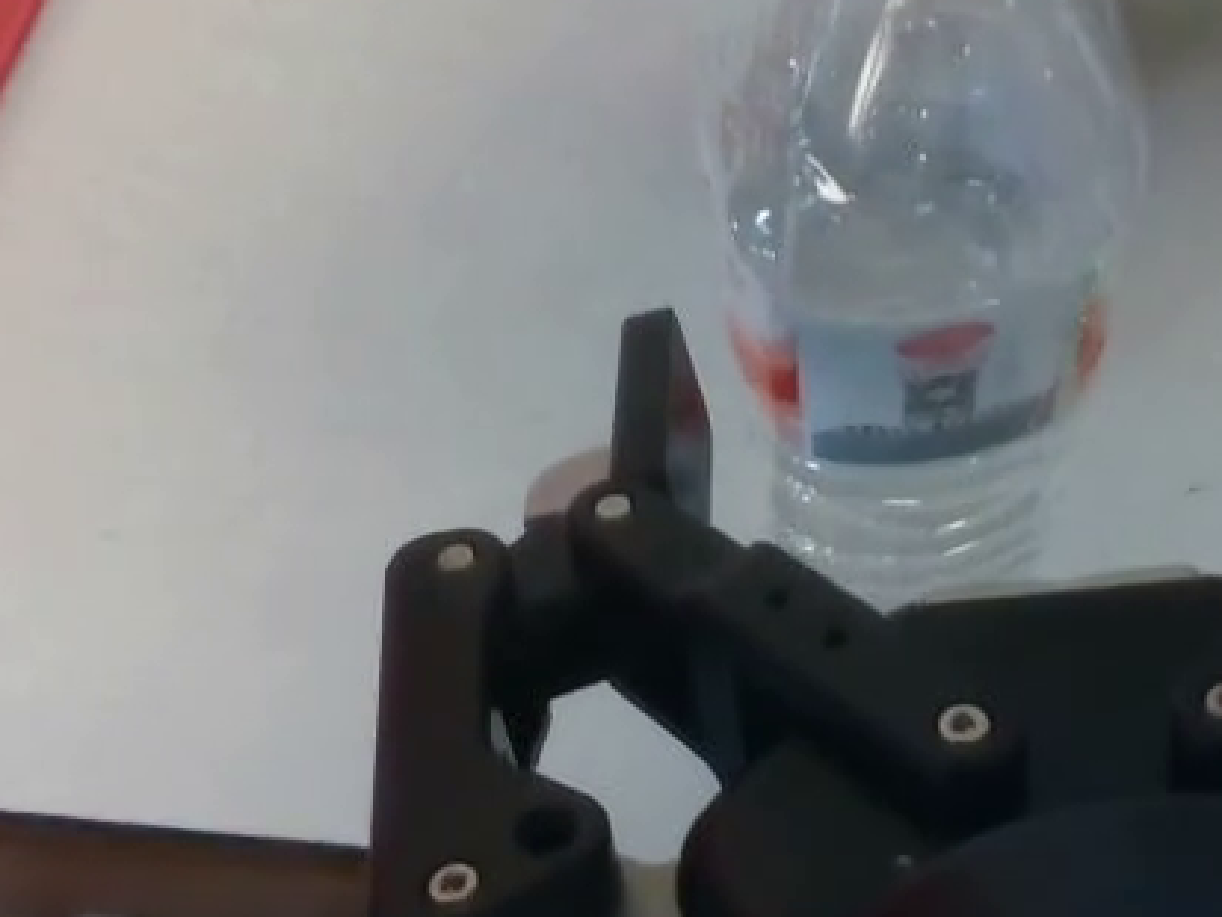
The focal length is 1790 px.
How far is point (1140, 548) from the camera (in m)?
0.50
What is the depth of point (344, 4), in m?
0.28
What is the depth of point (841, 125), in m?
0.23
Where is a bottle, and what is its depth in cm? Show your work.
Position in the image: (927, 199)
Edge pixels: (720, 211), (1125, 211)
Size in the image = 1125 - 720 = 405 px
True size: about 5.6 cm
Depth = focal length * true size / size in the image = 1790 * 5.6 / 405 = 24.8 cm
